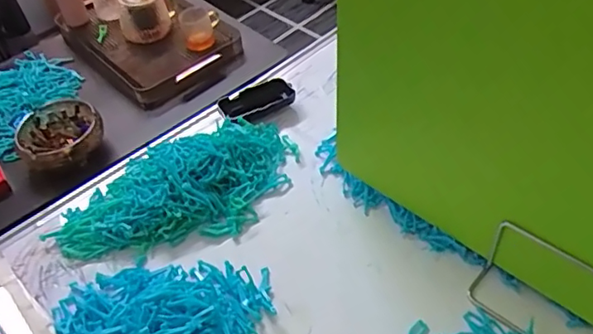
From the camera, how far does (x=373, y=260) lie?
614 mm

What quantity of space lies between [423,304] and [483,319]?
2.30 inches

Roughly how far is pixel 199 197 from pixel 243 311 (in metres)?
0.151

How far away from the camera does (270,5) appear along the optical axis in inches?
77.16

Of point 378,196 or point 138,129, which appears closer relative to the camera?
point 378,196

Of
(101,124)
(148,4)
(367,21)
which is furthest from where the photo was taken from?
(148,4)

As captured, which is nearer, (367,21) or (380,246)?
(367,21)

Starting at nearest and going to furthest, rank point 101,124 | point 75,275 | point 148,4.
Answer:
point 75,275 → point 101,124 → point 148,4

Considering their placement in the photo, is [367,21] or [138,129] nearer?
[367,21]

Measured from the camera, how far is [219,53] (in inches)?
41.16

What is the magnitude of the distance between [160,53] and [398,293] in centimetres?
69.8

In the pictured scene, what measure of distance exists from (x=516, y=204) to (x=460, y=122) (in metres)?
0.143

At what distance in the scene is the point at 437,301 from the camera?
57.2 centimetres

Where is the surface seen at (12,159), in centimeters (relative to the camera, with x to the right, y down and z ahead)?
(-51.8, -1.4, 98.8)

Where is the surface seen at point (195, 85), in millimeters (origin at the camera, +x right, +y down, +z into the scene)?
(-191, -153, 1028)

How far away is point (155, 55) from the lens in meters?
1.065

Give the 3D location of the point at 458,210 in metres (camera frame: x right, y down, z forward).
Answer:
(0.210, 0.057, 0.724)

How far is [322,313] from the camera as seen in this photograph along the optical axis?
56.6 cm

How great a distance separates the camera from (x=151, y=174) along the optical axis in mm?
661

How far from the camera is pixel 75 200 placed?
2.297 feet

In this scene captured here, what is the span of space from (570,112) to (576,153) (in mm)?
56

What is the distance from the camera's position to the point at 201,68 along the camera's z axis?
101.7 centimetres

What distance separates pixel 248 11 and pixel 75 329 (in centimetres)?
153.1
